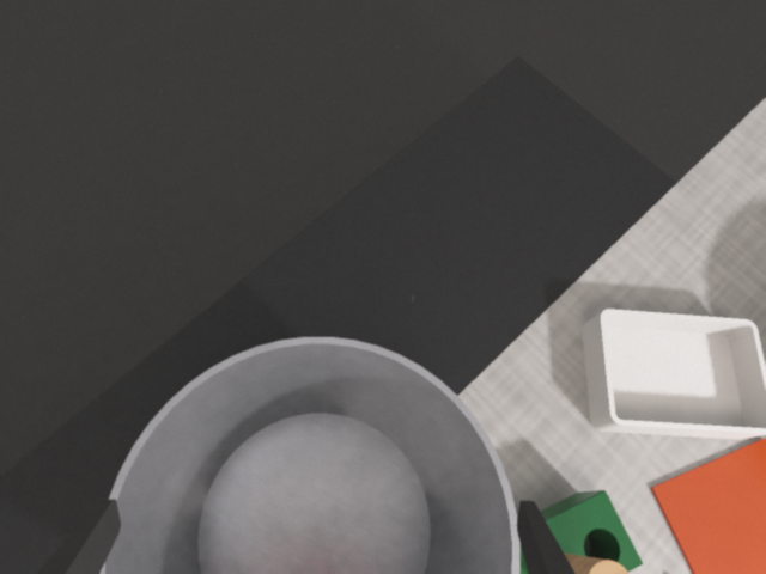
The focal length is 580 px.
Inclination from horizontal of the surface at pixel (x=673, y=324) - 89°
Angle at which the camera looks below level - 68°
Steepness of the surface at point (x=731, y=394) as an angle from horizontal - 1°
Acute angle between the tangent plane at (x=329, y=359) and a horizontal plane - 87°
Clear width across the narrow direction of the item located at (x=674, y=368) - 6.2 cm
